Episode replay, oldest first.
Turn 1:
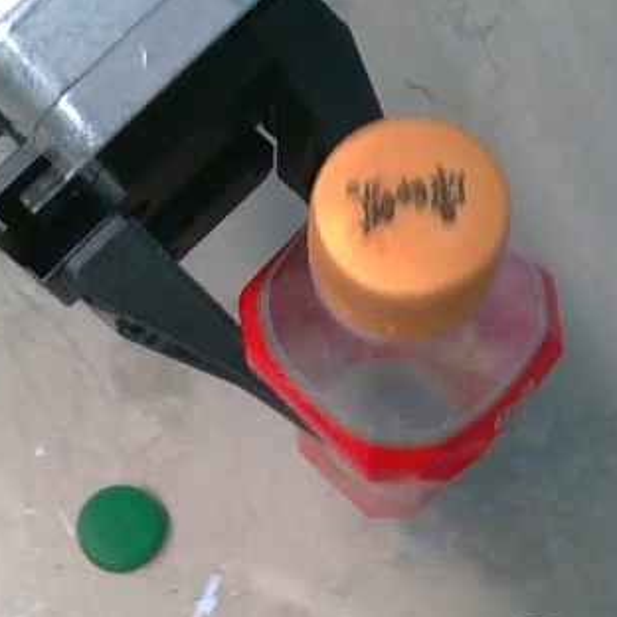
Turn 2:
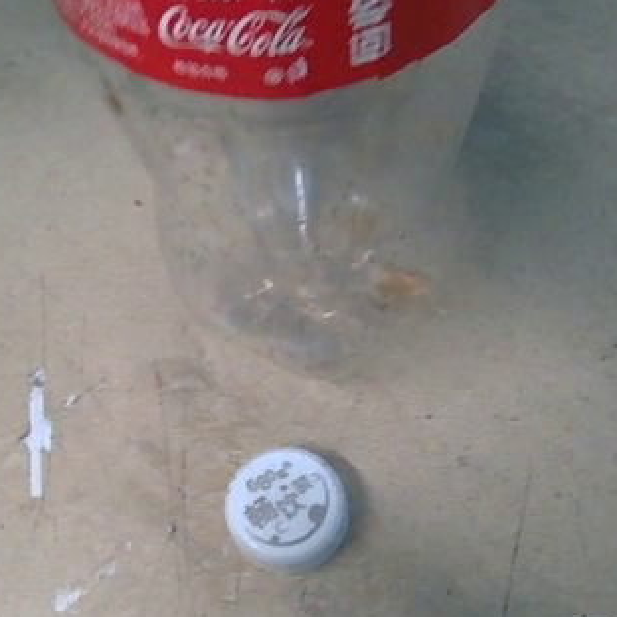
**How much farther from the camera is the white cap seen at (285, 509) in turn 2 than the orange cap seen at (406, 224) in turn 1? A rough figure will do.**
3 in.

